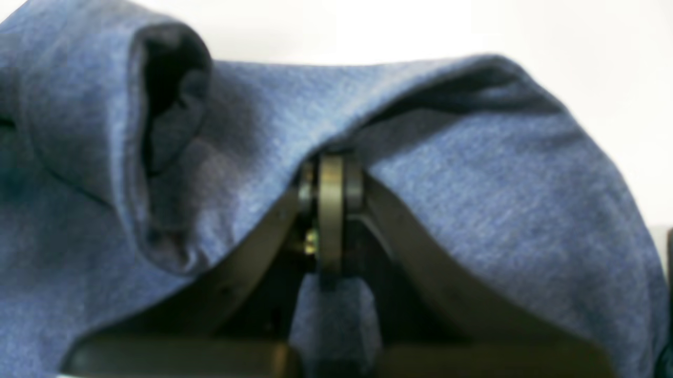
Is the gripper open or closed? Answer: The gripper looks closed, with its fingertips together.
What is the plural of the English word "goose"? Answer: The plural of "goose" is "geese".
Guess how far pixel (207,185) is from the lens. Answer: approximately 4.2 inches
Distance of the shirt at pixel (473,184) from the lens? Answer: approximately 4.3 inches
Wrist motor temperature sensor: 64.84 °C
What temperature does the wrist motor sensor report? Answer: The wrist motor sensor reports 64.84 °C.
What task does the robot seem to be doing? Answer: It seems to be handling a piece of cloth, perhaps to fold or move it.
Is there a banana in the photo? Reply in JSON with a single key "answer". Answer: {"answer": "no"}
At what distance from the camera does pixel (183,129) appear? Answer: approximately 4.3 inches
